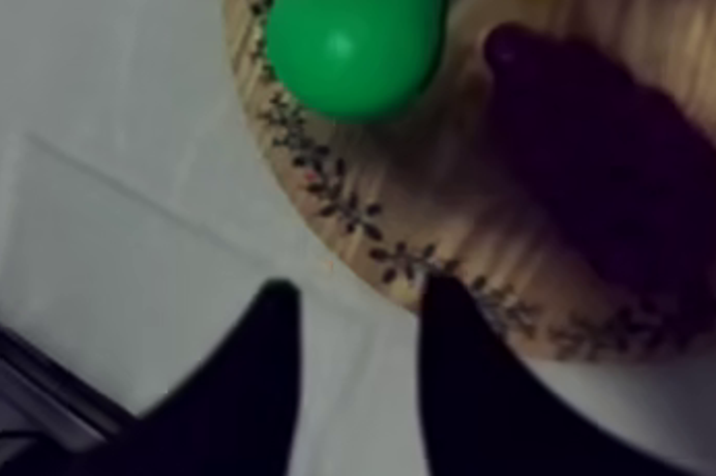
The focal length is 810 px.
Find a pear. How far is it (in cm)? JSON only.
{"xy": [361, 21], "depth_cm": 29.1}
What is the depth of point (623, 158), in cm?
26.6
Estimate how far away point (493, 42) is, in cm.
29.7
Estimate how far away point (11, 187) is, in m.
0.439
